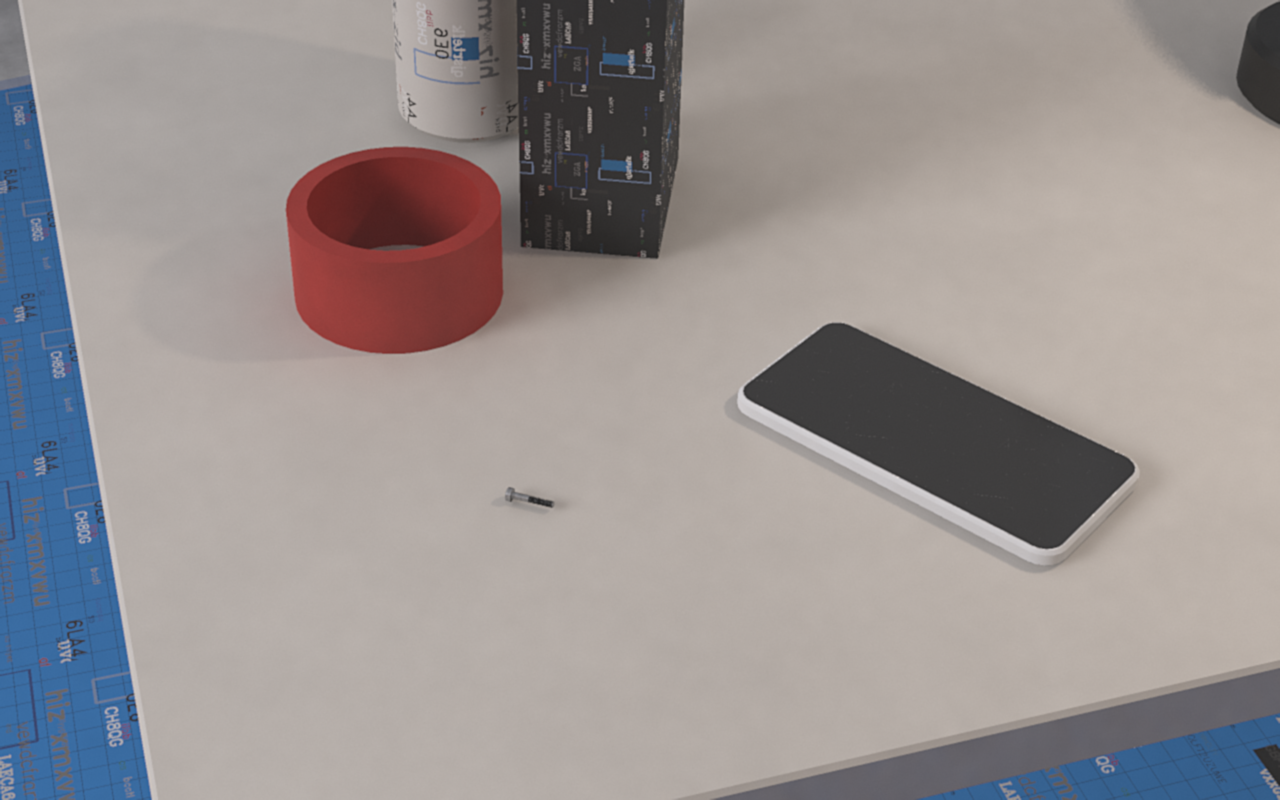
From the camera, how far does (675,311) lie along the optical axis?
922 mm

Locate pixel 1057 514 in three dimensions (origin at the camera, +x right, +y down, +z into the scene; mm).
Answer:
(164, 45, 806)

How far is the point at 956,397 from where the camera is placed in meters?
0.863

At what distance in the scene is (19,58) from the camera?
2.716 metres

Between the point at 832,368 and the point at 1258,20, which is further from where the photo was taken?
the point at 1258,20

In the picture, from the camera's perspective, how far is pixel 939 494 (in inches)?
32.04

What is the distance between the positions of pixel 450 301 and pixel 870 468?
0.197 meters

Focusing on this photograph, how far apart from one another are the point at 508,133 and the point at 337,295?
193mm

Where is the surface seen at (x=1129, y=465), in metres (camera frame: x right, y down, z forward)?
(0.198, 0.027, 0.831)

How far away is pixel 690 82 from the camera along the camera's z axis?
1.086 metres

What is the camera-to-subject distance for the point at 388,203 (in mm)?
944

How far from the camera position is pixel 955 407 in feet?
2.815

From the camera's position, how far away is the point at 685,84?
108.4 centimetres

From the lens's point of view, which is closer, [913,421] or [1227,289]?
[913,421]

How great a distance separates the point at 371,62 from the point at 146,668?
451mm

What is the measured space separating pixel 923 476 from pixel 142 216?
399mm

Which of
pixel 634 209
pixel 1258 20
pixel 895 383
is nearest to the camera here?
pixel 895 383

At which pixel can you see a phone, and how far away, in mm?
[941, 441], 840 mm
